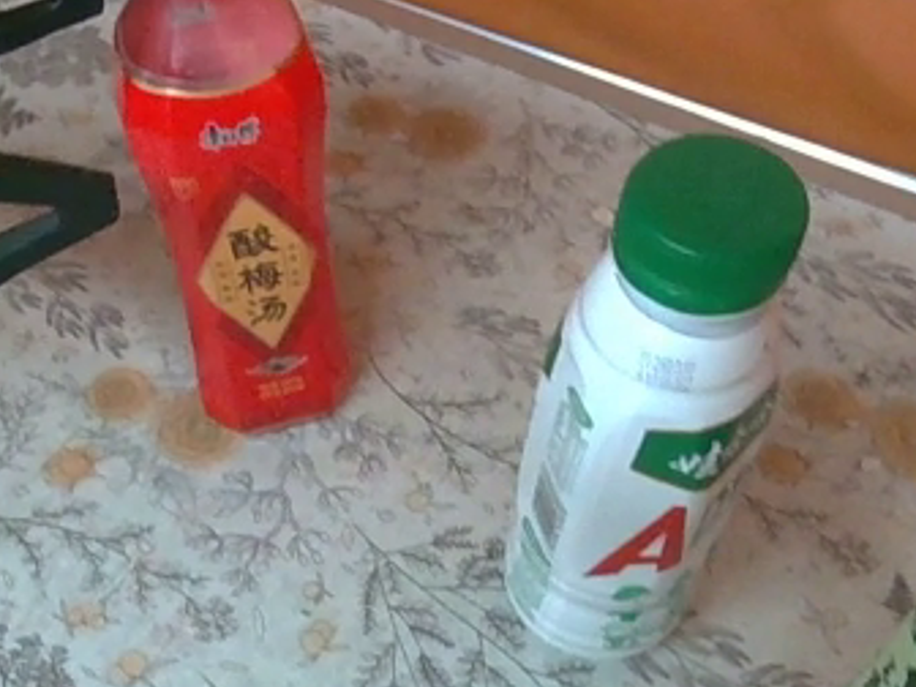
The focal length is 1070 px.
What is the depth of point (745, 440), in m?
0.27
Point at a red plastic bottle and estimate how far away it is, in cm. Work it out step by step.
Location: (222, 74)
Opposite edges: (139, 170), (325, 117)
Span in pixels = √((325 - 139)² + (170 - 117)²) = 193 px
True span ≈ 5.8 cm
Depth = focal length · true span / span in pixels = 1070 · 5.8 / 193 = 32.2 cm
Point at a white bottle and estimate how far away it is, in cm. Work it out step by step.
Location: (658, 391)
Opposite edges: (551, 352), (757, 440)
Span in pixels = √((757 - 551)² + (440 - 352)²) = 224 px
True span ≈ 5.7 cm
Depth = focal length · true span / span in pixels = 1070 · 5.7 / 224 = 27.2 cm
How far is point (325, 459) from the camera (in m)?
0.43
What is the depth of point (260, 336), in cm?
38.6
